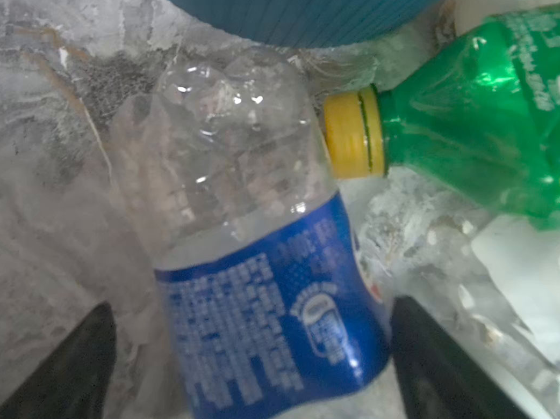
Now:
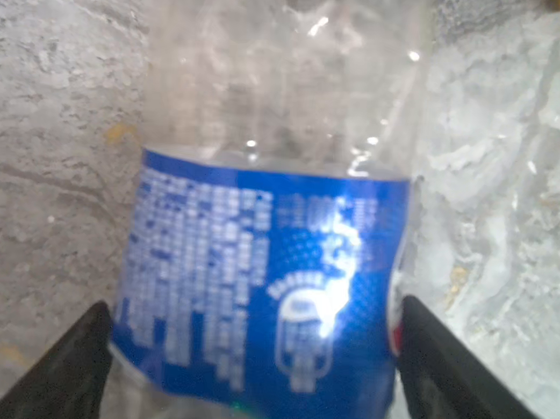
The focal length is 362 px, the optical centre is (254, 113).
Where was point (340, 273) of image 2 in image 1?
moved
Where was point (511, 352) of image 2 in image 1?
out of view
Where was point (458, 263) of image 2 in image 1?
hidden
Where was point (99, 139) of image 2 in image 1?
out of view
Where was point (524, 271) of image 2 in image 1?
hidden
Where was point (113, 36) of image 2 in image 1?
out of view
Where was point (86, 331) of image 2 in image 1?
on the gripper
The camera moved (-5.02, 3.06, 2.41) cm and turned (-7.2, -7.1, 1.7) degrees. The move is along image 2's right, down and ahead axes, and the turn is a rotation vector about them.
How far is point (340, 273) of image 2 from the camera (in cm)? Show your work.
Same point in image 1: it moved, so can't triangulate
Depth ≈ 7.1 cm
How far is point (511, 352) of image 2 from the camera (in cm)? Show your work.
Same point in image 1: out of view, so can't triangulate
Depth ≈ 10.6 cm
